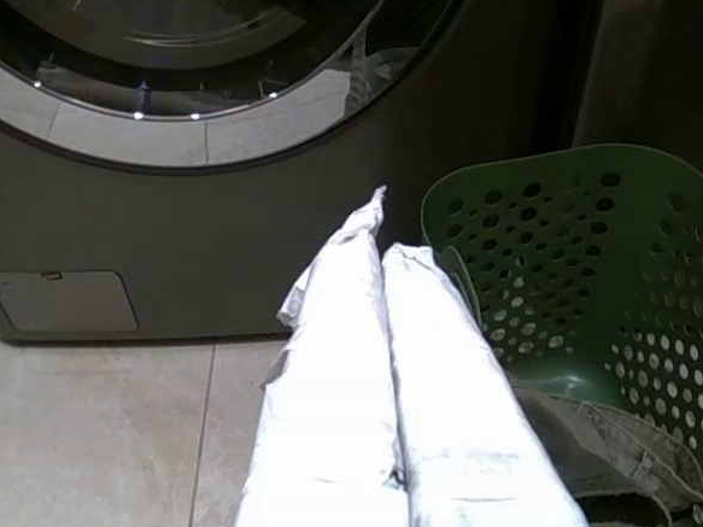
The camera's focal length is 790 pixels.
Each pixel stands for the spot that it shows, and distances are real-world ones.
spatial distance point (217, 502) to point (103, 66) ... 47 centimetres
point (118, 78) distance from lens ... 72 centimetres
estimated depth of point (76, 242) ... 84 centimetres
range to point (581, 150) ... 75 centimetres
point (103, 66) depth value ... 71 centimetres
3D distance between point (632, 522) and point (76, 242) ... 64 centimetres
